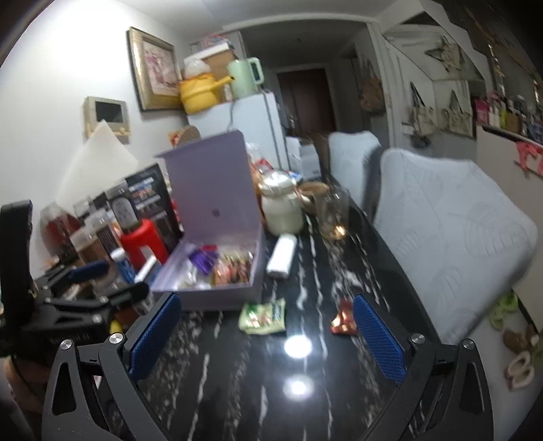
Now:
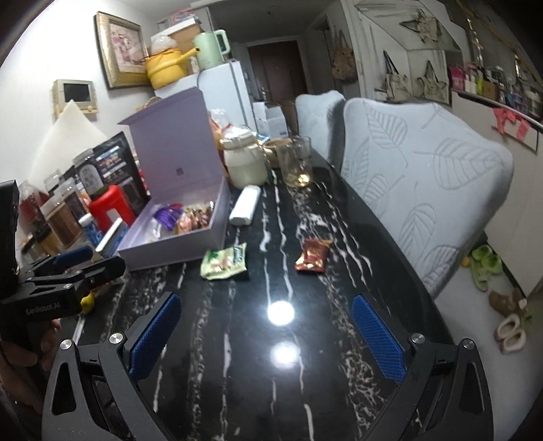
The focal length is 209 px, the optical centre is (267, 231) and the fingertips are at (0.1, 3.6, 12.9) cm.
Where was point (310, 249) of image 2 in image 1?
[345, 310]
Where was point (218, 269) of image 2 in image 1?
[256, 324]
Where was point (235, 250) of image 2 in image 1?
[274, 307]
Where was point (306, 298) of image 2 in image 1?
[339, 358]
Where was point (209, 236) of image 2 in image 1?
[249, 291]
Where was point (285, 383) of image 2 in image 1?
[315, 431]
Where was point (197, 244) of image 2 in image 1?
[234, 294]
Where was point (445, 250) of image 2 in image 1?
[465, 314]
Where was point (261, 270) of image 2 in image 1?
[298, 328]
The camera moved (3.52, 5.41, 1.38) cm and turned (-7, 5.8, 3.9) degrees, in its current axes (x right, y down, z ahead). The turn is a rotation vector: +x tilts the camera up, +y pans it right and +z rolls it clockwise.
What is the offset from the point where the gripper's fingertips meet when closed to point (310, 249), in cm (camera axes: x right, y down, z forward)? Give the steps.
Match in image 1: (345, 310)
Lens distortion: too large to triangulate
Estimated depth ≈ 30.8 cm
Right of the camera ≈ 6.5 cm
Down from the camera ≈ 2.7 cm
Offset = (right, down, depth) - fingertips = (6.5, 2.7, 30.8) - (0.1, 3.6, 12.9) = (6.4, -0.9, 17.9) cm
Would closing now pinch that exact spot? no
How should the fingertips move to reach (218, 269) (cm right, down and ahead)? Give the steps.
Match in image 1: (256, 324)
Lens distortion: too large to triangulate
Estimated depth ≈ 31.6 cm
Right of the camera ≈ -7.6 cm
Down from the camera ≈ 5.9 cm
Offset = (right, down, depth) - fingertips = (-7.6, 5.9, 31.6) - (0.1, 3.6, 12.9) = (-7.7, 2.3, 18.7) cm
Would closing now pinch that exact spot? no
